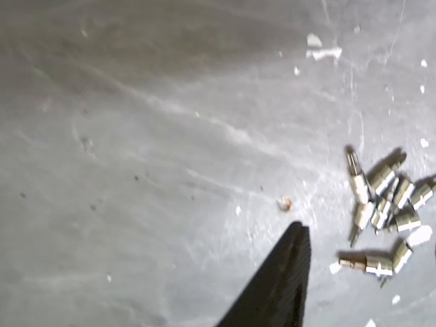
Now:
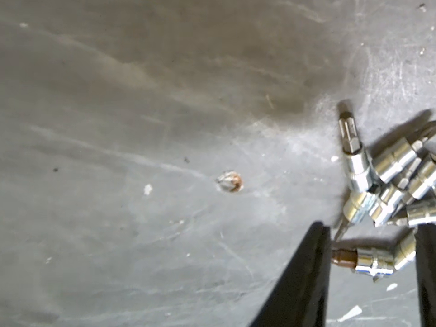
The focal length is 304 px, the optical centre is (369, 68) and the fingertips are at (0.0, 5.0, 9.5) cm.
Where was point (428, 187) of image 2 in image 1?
[407, 200]
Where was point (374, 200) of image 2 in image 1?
[373, 209]
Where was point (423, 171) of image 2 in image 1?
[401, 187]
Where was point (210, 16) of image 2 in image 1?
[281, 102]
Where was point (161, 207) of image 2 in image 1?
[244, 223]
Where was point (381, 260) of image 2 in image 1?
[384, 263]
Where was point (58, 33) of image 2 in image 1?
[210, 117]
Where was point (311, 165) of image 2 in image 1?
[332, 189]
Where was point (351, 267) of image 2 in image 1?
[362, 270]
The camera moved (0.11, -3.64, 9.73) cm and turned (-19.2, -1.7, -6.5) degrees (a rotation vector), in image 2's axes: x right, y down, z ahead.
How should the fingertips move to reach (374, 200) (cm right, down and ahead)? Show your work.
In image 1: (373, 209)
Lens distortion: small
Corrected for the turn = (373, 209) rotated by (19.2, 1.7, 6.5) degrees = (372, 99)
Disparity in y = 99 - 200 = -101 px
Pixels from centre = 99 - 68 = 31 px
Depth = (focal length * move down - pixels from centre * move ahead) / disparity = (304 * (-3.64) - 31 * 9.73) / (-101) = (-1106.56 - 301.63) / (-101) = -1408.19 / (-101) = 13.9 cm
Right of the camera ≈ 0.2 cm
Down from the camera ≈ 5.7 cm
Offset = (right, down, depth) - fingertips = (0.2, 5.7, 13.9) - (0.0, 5.0, 9.5) = (0.2, 0.7, 4.4) cm
Between the fingers? no
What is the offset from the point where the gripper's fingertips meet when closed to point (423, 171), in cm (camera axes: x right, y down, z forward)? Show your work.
In image 1: (401, 187)
Lens distortion: small
Corrected for the turn = (401, 187) rotated by (19.2, 1.7, 6.5) degrees = (400, 83)
Disparity in y = 83 - 171 = -88 px
Pixels from centre = 83 - 68 = 15 px
Depth = (focal length * move down - pixels from centre * move ahead) / disparity = (304 * (-3.64) - 15 * 9.73) / (-88) = (-1106.56 - 145.95) / (-88) = -1252.51 / (-88) = 14.2 cm
Right of the camera ≈ 2.5 cm
Down from the camera ≈ 4.5 cm
Offset = (right, down, depth) - fingertips = (2.5, 4.5, 14.2) - (0.0, 5.0, 9.5) = (2.5, -0.5, 4.7) cm
Between the fingers? no
